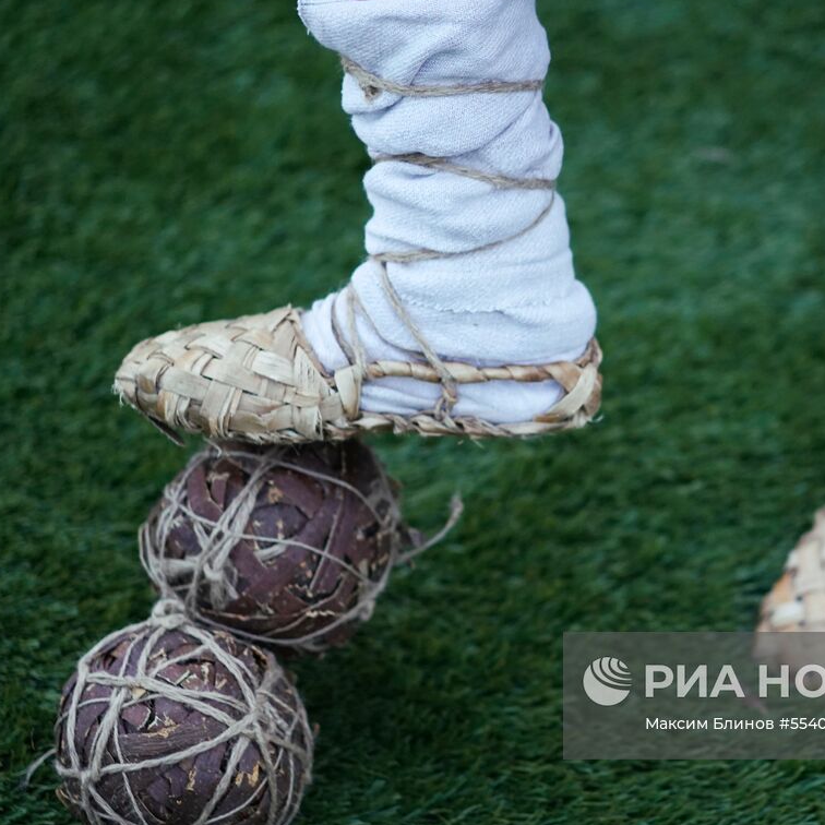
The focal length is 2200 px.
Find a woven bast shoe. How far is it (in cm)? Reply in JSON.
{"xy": [314, 398], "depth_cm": 123.2}
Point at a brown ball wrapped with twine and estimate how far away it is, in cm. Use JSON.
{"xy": [279, 541], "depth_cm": 124.0}
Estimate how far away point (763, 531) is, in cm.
152.8
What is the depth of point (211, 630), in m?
1.247
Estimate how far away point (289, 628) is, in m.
1.259
